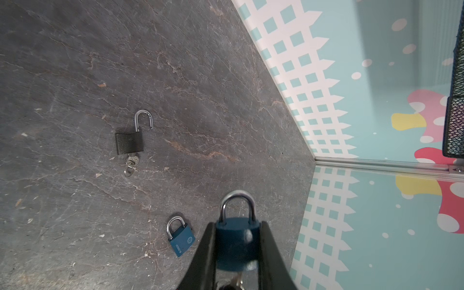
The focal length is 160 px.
Q: Does a rightward nudge carry the black padlock at (129, 141) away from the centre or toward the centre of the image?
[1] away from the centre [2] toward the centre
A: [2]
Q: Moving the black padlock at (129, 141) away from the photo's centre by pulling: which side is the puller on, right or left?
[1] right [2] left
A: [2]
